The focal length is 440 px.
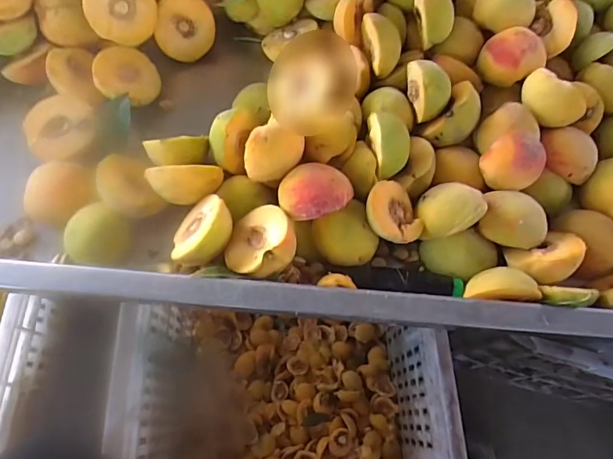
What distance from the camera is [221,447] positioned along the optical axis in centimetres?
65.9

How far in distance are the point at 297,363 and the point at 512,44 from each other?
526mm

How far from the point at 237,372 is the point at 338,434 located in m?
0.184

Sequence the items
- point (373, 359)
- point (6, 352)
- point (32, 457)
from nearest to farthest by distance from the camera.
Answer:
point (32, 457)
point (6, 352)
point (373, 359)

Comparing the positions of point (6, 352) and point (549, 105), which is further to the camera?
point (6, 352)

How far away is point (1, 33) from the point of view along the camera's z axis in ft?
1.398

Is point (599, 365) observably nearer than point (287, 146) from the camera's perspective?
No

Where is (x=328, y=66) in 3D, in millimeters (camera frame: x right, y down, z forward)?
(20, -149, 404)

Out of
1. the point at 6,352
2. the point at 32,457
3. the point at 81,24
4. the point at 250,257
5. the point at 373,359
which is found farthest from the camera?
the point at 373,359

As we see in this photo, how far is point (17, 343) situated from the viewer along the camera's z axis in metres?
0.512

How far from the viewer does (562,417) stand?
743mm

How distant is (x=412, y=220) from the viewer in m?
0.365

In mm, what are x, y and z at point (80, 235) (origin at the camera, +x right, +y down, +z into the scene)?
(-189, 5, 374)

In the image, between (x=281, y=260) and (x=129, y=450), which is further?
(x=129, y=450)

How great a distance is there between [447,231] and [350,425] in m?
0.410

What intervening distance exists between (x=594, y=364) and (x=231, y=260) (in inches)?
17.39

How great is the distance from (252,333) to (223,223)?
17.56 inches

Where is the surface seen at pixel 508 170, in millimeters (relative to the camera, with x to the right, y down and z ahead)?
(167, -49, 365)

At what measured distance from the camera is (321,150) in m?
0.377

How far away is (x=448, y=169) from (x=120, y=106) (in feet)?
1.014

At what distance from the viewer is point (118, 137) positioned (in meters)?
0.417

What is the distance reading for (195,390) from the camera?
0.706 meters

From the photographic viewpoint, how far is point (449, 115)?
0.396 metres
